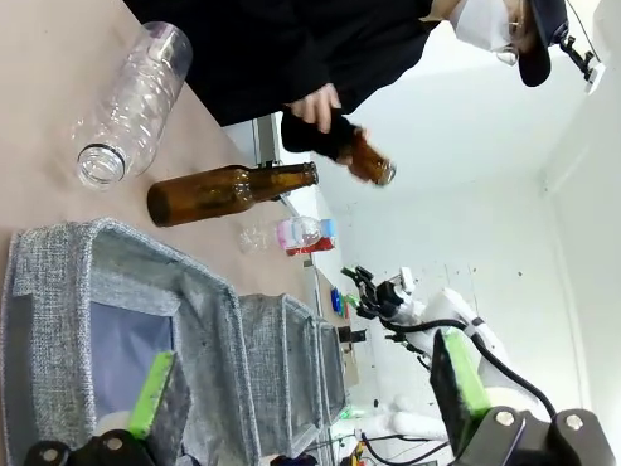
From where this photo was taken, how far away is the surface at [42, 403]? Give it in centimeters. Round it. I'd say 23 cm.
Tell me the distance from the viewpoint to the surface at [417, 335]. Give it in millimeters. I'd say 1152 mm.
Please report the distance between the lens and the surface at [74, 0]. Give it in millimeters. About 384 mm.
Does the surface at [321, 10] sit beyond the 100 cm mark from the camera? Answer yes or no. no
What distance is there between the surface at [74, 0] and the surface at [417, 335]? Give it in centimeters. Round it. roughly 106 cm
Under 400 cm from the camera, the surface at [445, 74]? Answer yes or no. yes
